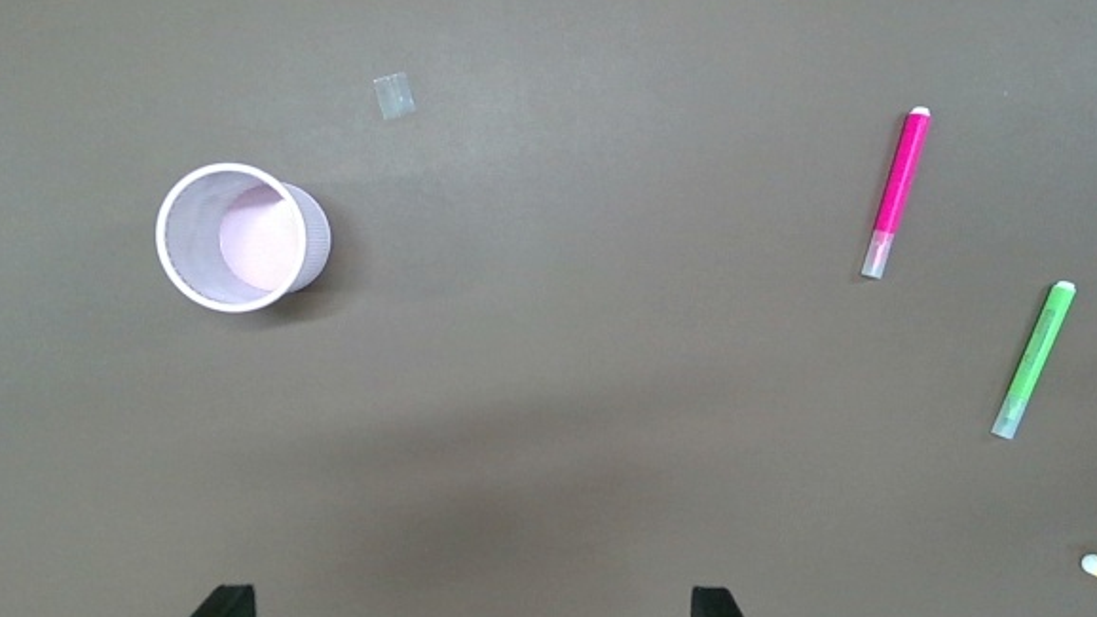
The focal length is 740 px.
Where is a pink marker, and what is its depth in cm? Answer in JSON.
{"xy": [910, 147], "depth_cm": 54.7}
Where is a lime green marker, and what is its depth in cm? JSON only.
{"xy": [1061, 293], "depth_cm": 57.3}
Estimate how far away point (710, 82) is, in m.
0.541
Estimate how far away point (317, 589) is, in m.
0.569
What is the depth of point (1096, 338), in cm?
58.5
